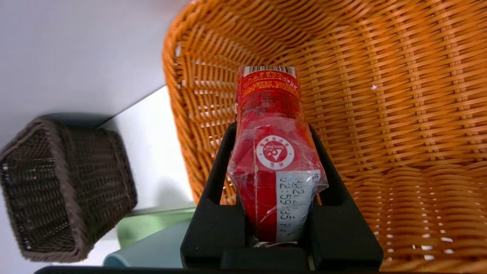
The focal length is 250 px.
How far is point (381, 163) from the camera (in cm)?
18.7
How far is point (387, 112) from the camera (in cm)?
18.3
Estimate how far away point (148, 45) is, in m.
0.226
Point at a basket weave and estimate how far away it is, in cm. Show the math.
Location: (70, 194)
Edges: (51, 121), (85, 257)
Size in the image = sqrt((85 - 51)**2 + (257 - 121)**2) = 140 px
Actual size ~ 17.8 cm
Depth = focal length * actual size / size in the image = 250 * 17.8 / 140 = 31.8 cm
